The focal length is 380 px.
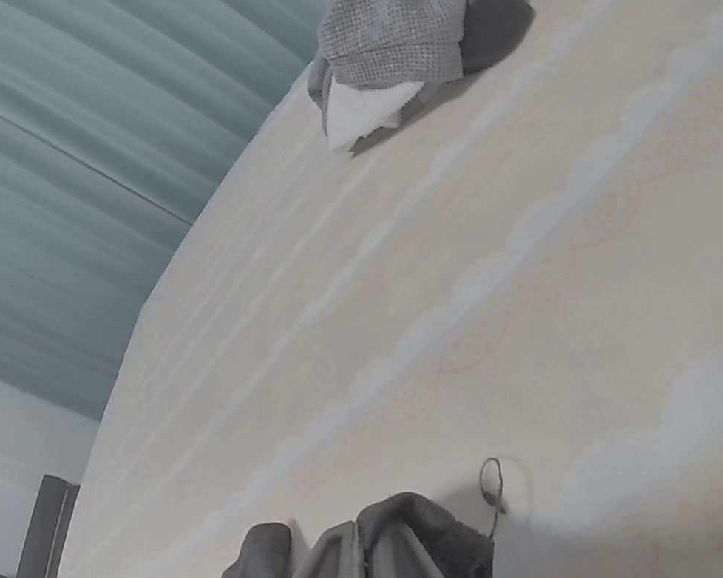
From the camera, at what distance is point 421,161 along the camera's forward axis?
0.208m

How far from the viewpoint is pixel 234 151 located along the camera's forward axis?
4.731ft

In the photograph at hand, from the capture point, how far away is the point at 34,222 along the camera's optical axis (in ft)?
4.710

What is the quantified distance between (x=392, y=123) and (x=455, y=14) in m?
0.080

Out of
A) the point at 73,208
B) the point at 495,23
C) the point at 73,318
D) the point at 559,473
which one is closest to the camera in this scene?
the point at 559,473

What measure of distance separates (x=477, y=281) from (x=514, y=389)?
0.044 meters

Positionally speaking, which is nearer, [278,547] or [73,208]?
[278,547]

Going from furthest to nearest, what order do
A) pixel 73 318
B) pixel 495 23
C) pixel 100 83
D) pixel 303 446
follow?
1. pixel 73 318
2. pixel 100 83
3. pixel 495 23
4. pixel 303 446

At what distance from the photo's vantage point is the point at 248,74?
1291 millimetres

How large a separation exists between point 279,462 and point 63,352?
7.717 ft

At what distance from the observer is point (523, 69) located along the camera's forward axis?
0.178 meters

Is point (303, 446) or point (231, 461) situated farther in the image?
point (231, 461)

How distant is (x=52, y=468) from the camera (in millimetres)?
1623

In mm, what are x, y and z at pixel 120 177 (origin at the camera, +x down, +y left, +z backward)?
(-480, 996, -1418)

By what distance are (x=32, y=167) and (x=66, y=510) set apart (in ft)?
5.629

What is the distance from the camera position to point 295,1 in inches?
46.33

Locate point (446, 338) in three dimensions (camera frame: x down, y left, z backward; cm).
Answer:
(1.7, -3.0, -13.2)

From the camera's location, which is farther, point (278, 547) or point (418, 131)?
point (418, 131)

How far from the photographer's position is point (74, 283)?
1.647 metres

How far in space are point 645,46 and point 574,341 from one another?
12.8 cm

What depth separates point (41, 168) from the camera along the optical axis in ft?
4.311

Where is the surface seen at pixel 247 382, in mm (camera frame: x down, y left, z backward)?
(60, 74, -239)

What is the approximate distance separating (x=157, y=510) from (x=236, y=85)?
4.691 feet
